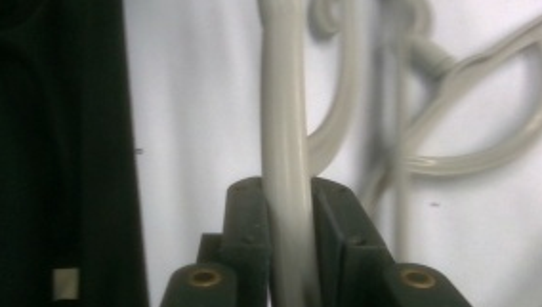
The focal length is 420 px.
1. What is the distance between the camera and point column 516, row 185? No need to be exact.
It's roughly 20 cm from the lens.
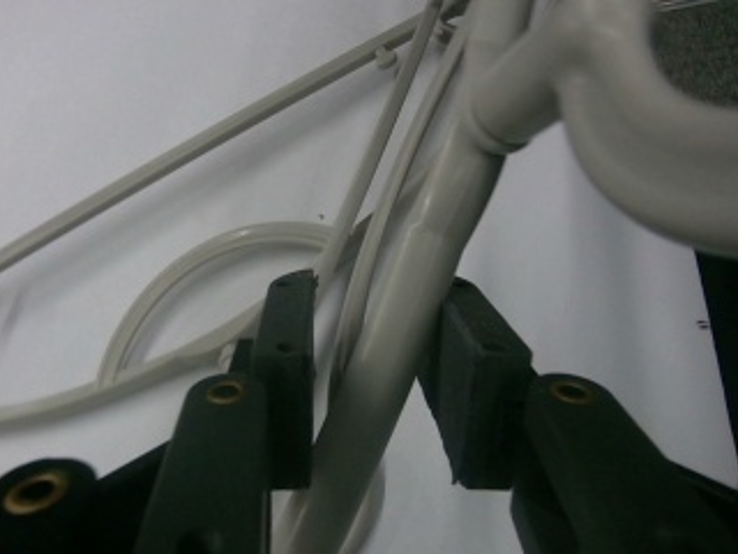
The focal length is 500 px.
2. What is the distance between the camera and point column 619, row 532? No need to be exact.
It's roughly 5 cm from the lens.
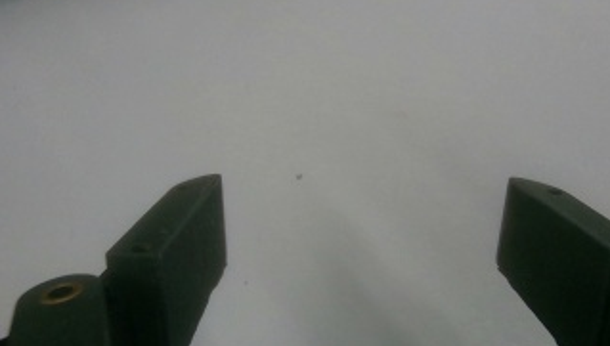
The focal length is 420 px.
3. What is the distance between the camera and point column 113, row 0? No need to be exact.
It's roughly 28 cm from the lens.
